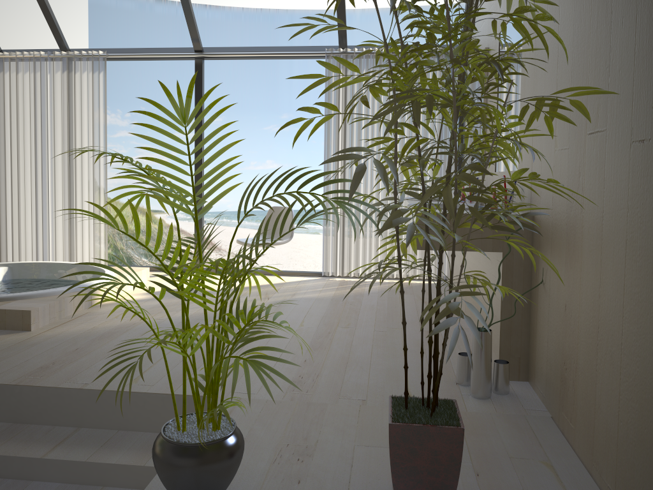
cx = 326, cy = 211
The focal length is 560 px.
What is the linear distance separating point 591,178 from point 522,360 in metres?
1.10

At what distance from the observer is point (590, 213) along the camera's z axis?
1.85 meters

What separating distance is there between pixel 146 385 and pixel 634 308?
196 cm

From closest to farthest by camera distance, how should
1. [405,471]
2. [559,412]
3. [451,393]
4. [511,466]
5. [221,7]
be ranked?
[405,471], [511,466], [559,412], [451,393], [221,7]

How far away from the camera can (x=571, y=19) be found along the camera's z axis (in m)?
2.09

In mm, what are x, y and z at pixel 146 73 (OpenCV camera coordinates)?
(-4670, -3577, 14635)

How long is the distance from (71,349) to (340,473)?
6.07ft

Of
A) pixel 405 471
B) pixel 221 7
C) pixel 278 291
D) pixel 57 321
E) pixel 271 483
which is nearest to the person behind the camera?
pixel 405 471

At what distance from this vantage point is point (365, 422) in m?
2.15

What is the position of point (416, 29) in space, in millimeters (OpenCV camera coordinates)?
(2393, -4810, 14971)

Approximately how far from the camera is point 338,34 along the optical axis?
508 cm

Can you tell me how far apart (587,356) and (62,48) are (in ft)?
17.6

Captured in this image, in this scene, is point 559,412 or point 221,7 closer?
point 559,412

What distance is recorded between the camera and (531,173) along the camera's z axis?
1260mm

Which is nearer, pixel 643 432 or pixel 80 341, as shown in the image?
pixel 643 432

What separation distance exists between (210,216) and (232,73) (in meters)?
3.93

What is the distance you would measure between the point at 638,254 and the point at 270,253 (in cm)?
1450

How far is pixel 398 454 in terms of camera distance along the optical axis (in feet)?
5.02

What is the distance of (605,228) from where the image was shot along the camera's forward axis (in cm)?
172

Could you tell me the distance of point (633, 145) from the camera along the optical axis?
1.53 metres

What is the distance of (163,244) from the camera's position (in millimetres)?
15070

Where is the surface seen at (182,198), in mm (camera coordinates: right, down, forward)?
(-385, -33, 1511)

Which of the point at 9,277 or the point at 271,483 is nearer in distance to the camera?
the point at 271,483
